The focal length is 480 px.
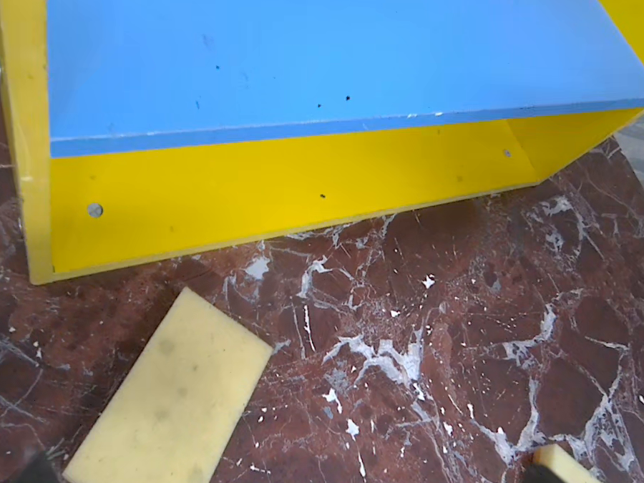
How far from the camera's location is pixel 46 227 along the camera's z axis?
0.23 metres

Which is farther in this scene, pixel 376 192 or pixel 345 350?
pixel 376 192

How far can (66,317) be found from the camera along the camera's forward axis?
11.26 inches

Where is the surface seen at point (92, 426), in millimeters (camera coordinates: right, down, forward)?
(-133, 99, 271)

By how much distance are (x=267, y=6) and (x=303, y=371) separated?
0.733 feet

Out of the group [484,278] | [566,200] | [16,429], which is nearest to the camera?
[16,429]

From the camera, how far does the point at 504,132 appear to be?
55.3 cm

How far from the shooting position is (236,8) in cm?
25.0

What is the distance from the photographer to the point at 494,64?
34.1 cm

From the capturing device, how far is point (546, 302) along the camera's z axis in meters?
0.49

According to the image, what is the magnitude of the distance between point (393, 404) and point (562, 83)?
10.13 inches

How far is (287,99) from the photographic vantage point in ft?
0.79

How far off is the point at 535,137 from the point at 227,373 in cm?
42.2

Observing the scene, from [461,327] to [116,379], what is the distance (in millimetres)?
280

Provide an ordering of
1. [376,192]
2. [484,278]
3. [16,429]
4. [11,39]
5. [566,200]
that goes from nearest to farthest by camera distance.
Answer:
[11,39], [16,429], [376,192], [484,278], [566,200]

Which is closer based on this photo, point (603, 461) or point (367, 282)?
point (367, 282)

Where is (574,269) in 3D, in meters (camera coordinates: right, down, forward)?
(0.259, 0.026, 0.528)

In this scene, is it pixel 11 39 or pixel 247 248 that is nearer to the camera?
pixel 11 39

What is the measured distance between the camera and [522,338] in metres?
0.45

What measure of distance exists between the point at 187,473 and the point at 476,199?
366 millimetres

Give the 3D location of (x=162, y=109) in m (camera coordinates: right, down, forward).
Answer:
(-0.071, -0.055, 0.204)

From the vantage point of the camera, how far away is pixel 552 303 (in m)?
0.49

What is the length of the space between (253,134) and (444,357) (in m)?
0.26
